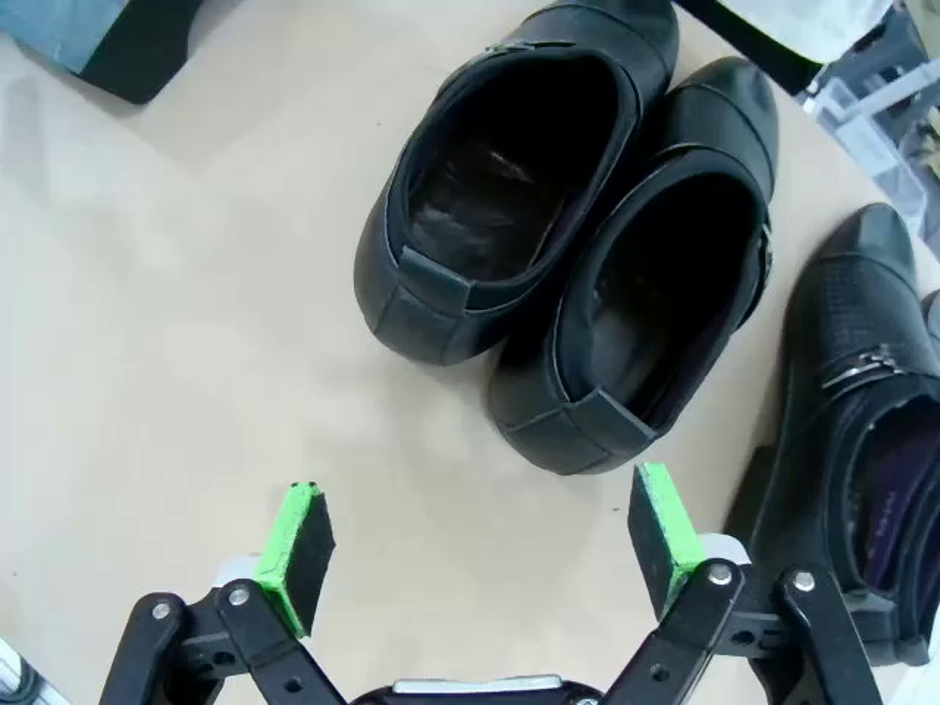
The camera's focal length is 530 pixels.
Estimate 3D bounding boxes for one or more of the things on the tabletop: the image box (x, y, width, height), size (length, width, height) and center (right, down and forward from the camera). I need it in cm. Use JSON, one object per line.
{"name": "black leather shoe", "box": [489, 57, 288, 417], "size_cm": [26.0, 6.8, 10.2], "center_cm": [9.8, -6.5, 22.0]}

